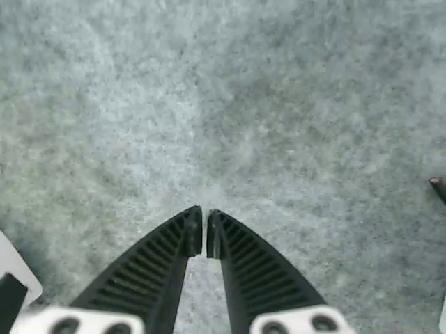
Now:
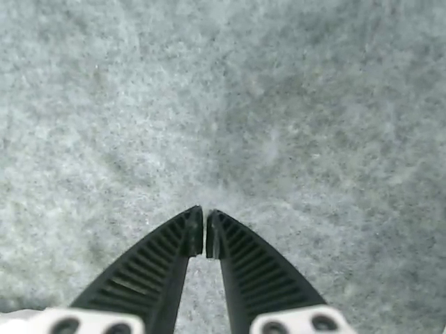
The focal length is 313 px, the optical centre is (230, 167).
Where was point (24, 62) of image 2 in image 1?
[12, 91]
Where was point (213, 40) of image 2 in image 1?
[182, 53]
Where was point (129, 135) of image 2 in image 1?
[114, 149]
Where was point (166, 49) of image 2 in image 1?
[139, 66]
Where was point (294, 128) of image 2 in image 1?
[265, 128]
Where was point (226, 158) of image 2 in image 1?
[206, 163]
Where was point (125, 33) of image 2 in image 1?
[100, 56]
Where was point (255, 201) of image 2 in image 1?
[237, 201]
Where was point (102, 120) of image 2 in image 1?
[87, 138]
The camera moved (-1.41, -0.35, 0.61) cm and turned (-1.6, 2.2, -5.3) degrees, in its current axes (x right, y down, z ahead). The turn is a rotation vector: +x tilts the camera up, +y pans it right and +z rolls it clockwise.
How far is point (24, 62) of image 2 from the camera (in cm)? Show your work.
In image 1: (12, 91)
Lens distortion: small
Corrected for the turn = (12, 91) rotated by (1.6, -2.2, 5.3) degrees = (1, 58)
Disparity in x = 1 - 24 = -23 px
Pixels from centre = 1 - 230 = -229 px
Depth = (focal length × move right - pixels from centre × move ahead) / disparity = (313 × (-1.41) - (-229) × 0.61) / (-23) = (-441.33 - (-139.69)) / (-23) = -301.64 / (-23) = 13.1 cm
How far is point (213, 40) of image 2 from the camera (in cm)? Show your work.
In image 1: (182, 53)
Lens distortion: small
Corrected for the turn = (182, 53) rotated by (1.6, -2.2, 5.3) degrees = (180, 38)
Disparity in x = 180 - 213 = -33 px
Pixels from centre = 180 - 230 = -50 px
Depth = (focal length × move right - pixels from centre × move ahead) / disparity = (313 × (-1.41) - (-50) × 0.61) / (-33) = (-441.33 - (-30.5)) / (-33) = -410.83 / (-33) = 12.4 cm
